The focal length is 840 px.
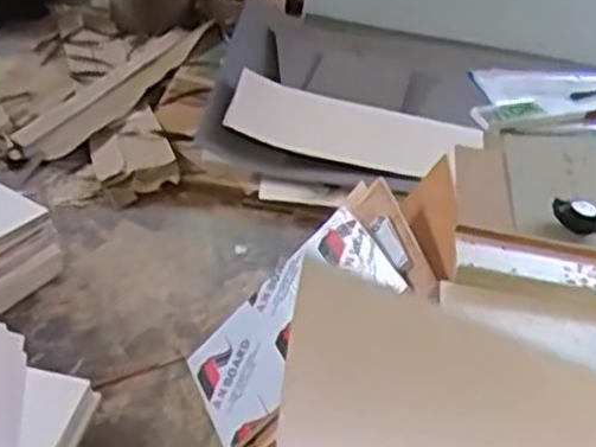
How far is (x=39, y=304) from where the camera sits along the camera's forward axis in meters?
2.01

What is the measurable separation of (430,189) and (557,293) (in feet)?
2.82

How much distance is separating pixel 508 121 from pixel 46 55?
67.38 inches

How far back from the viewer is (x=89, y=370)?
74.93 inches

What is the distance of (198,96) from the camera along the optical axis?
2.69m

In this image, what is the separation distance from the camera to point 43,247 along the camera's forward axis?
1959mm

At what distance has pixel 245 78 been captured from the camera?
8.100 ft

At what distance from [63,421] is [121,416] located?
0.469ft

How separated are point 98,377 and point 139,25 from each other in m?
1.40

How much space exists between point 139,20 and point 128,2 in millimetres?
104

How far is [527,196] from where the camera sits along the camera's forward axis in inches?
50.00

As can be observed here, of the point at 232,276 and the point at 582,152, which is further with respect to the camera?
the point at 232,276

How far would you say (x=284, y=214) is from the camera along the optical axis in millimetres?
2336

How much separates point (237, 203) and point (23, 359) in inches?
30.70

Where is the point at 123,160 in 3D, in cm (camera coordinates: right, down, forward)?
(-48.0, -17.3, 234.2)

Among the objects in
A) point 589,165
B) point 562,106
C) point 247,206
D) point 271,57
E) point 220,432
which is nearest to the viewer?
point 589,165

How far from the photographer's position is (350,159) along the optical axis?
8.464 feet

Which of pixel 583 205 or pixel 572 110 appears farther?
pixel 572 110

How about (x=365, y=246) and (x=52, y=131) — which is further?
(x=52, y=131)

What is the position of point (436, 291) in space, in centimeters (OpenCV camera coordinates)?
(18.0, 8.8, 109.1)

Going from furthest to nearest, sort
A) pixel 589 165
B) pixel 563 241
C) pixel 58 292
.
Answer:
pixel 58 292 > pixel 589 165 > pixel 563 241

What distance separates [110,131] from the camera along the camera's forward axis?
99.02 inches

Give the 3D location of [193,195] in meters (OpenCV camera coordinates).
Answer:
(-0.297, -0.081, 2.408)
